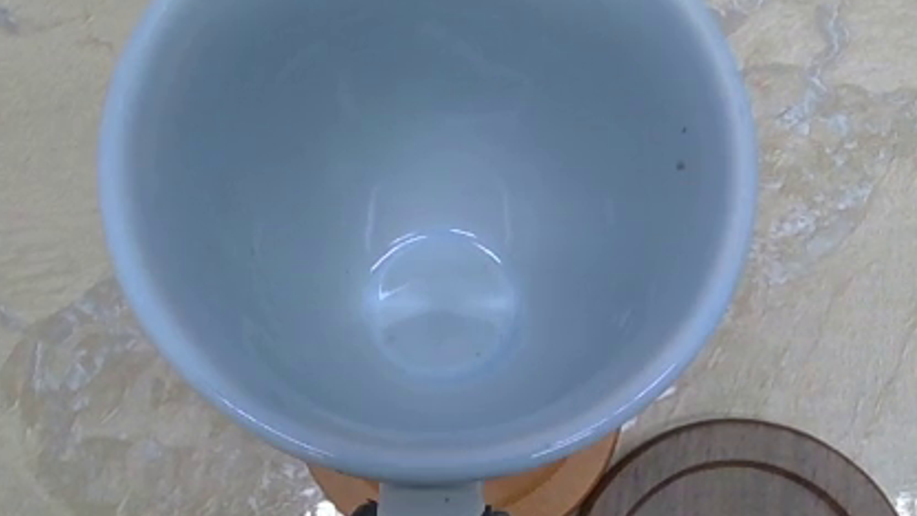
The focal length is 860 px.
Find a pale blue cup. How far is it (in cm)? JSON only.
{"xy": [424, 181], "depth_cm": 15.6}
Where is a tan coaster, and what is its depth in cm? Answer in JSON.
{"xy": [545, 486], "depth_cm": 22.4}
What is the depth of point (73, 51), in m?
0.264
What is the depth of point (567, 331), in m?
0.147
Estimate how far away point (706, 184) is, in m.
0.116
